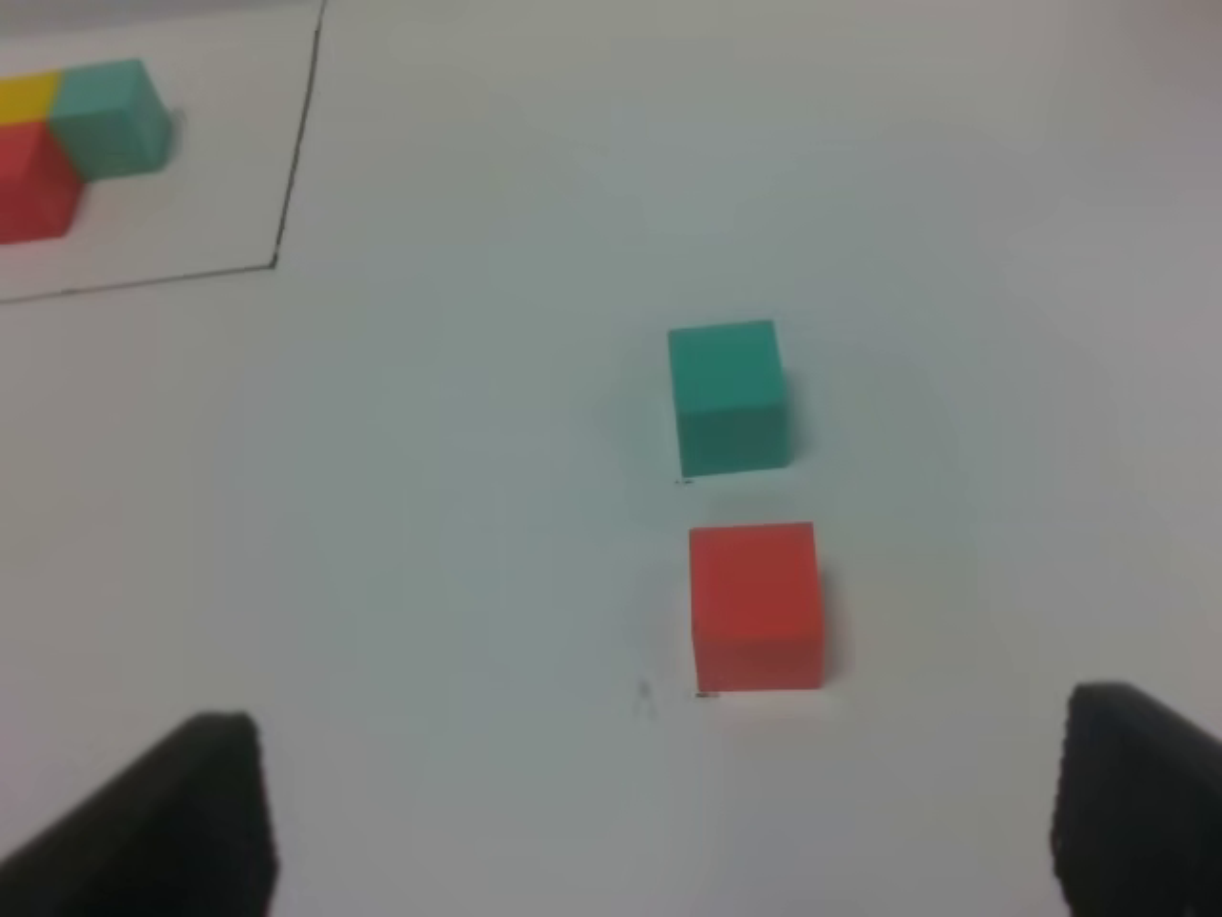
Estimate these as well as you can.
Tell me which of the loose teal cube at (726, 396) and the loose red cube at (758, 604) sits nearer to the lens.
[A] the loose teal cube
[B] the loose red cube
B
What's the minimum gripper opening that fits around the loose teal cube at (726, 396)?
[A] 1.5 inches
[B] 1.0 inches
A
